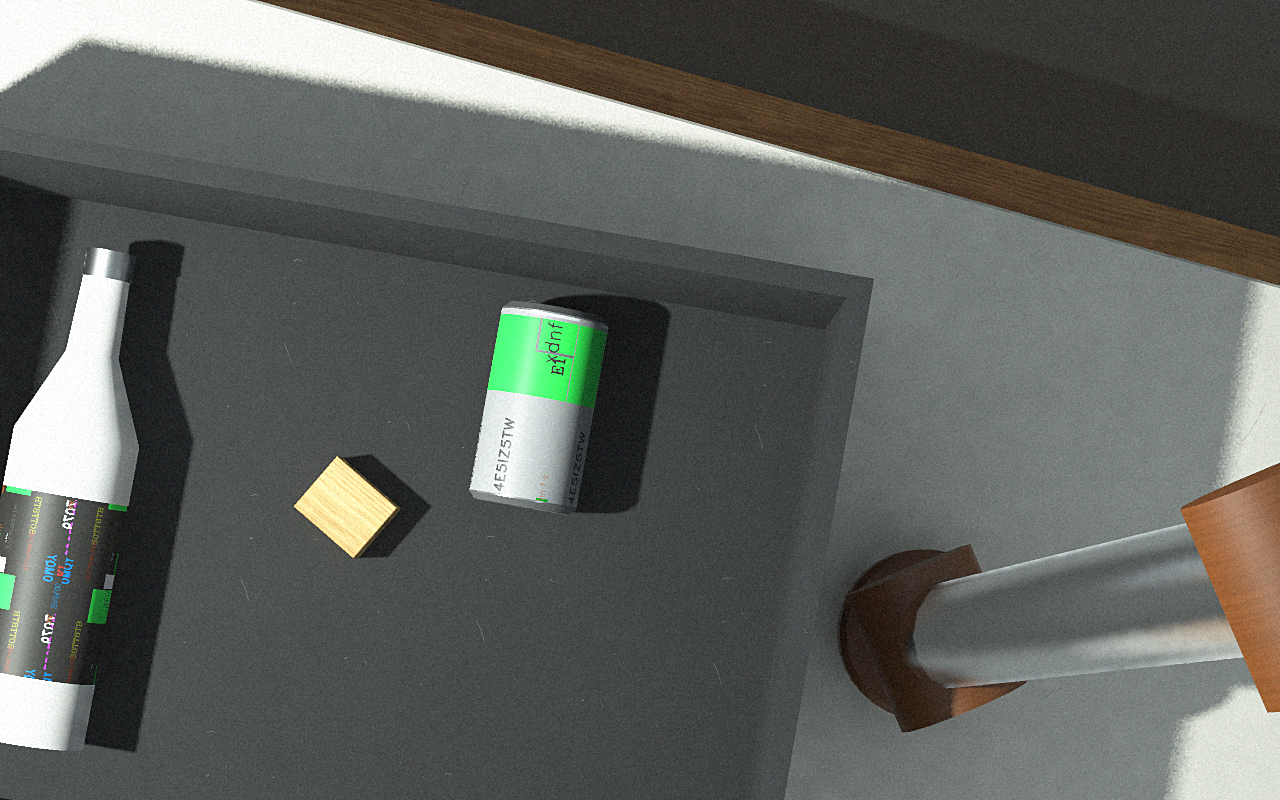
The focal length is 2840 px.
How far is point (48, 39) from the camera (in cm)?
178.8
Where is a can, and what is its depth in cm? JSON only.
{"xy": [539, 407], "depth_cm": 170.2}
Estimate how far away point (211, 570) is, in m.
1.765
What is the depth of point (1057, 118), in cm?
230.1
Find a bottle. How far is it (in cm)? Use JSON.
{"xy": [66, 520], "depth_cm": 169.3}
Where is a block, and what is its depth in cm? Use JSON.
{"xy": [347, 507], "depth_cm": 173.9}
